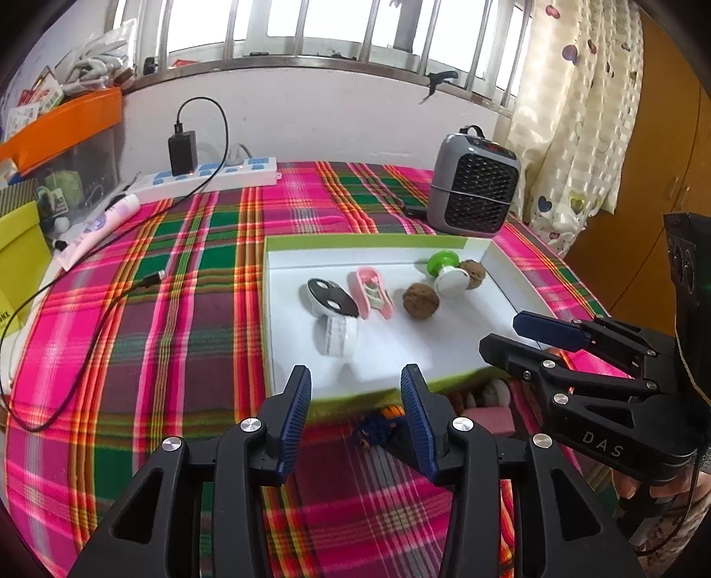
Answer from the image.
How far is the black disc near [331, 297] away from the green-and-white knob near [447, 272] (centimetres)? I get 10.3 centimeters.
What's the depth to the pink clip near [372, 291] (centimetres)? 21.8 centimeters or so.
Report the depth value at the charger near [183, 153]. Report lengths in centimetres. That's 30.3 centimeters.
